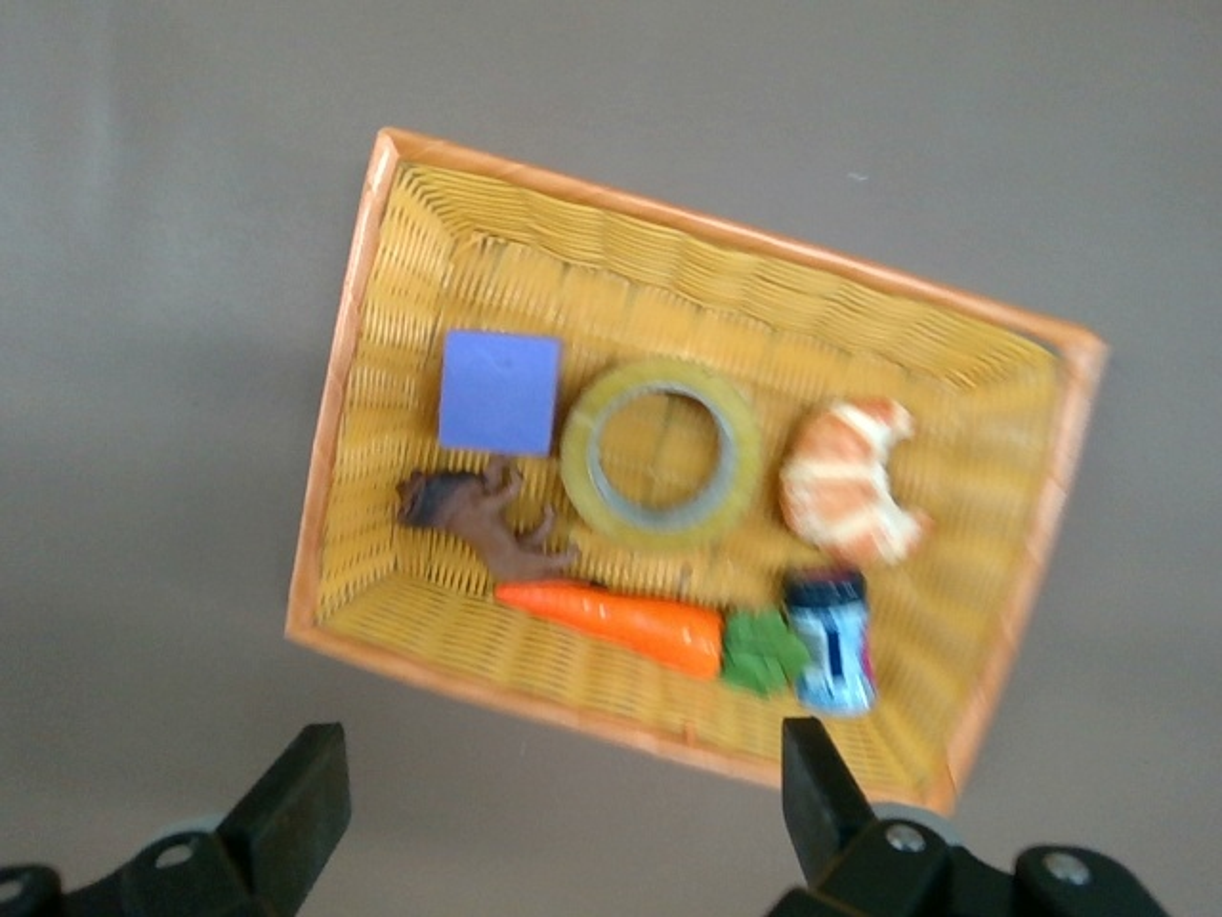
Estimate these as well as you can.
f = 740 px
| the basket located at [472, 239] distance from the tape located at [690, 524] | 213 mm. |
| the tape width across | 117 mm. |
| depth to the tape | 449 mm. |
